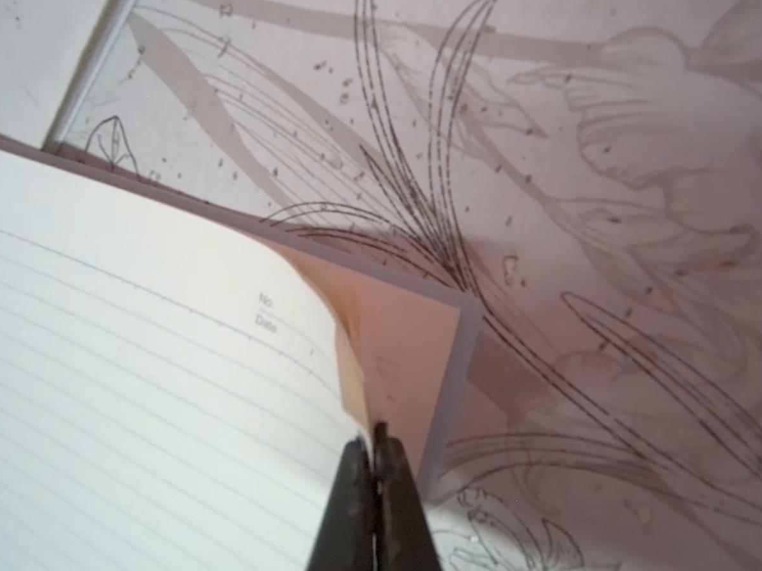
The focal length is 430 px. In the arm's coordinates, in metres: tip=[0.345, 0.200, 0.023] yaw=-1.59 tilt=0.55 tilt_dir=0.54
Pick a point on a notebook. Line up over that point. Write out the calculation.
Notebook: pixel (162, 354)
Spot straight below the gripper: (391, 436)
Offset right in the image ≈ -0.067 m
Offset up in the image ≈ 0.015 m
Image right, in the arm's axes = (cos(yaw), sin(yaw)) = (cos(-1.59), sin(-1.59)) = (-0.019, -1.000)
Image up, in the arm's axes = (-sin(yaw), cos(yaw)) = (1.000, -0.019)
Move = offset right × image right + offset up × image up = -0.067 × (-0.019, -1.000) + 0.015 × (1.000, -0.019) = (0.016, 0.067) m
New position = tip + move = (0.345, 0.200) + (0.016, 0.067) = (0.361, 0.267) m
Distance to move = √(0.016² + 0.067²) = 0.069 m
Lined up before the move (within 0.02 m)? 0.069 ≥ 0.02, so no
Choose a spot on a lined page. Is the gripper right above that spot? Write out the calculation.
Lined page: pixel (136, 426)
Spot straight below the gripper: (391, 436)
Offset right in the image ≈ -0.078 m
Offset up in the image ≈ -0.007 m (as if seen from straight overhead; perspective puts the point's pixel above the landing spot)
Image right, in the arm's axes = (cos(yaw), sin(yaw)) = (cos(-1.59), sin(-1.59)) = (-0.019, -1.000)
Image up, in the arm's axes = (-sin(yaw), cos(yaw)) = (1.000, -0.019)
Move = offset right × image right + offset up × image up = -0.078 × (-0.019, -1.000) + (-0.007) × (1.000, -0.019) = (-0.006, 0.078) m
New position = tip + move = (0.345, 0.200) + (-0.006, 0.078) = (0.339, 0.278) m
Distance to move = √((-0.006)² + 0.078²) = 0.078 m
Lined up (within 0.02 m)? 0.078 ≥ 0.02, so no
